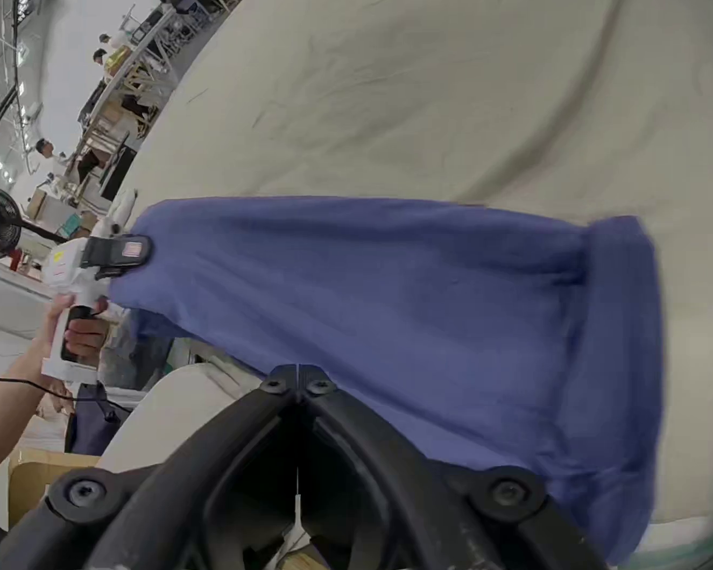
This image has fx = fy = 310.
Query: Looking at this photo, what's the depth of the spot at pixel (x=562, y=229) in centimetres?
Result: 16.0 centimeters
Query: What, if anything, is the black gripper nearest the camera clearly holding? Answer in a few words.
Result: Nothing clearly visible in its grip
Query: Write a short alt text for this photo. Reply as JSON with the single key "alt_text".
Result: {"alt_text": "Wrist-camera view of a blue cloth spread on a beige fabric surface, with a black gripper in front and a hand holding a white device at the left."}
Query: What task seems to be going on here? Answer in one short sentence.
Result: Someone seems to be spreading or folding a blue cloth using hand-held grippers.
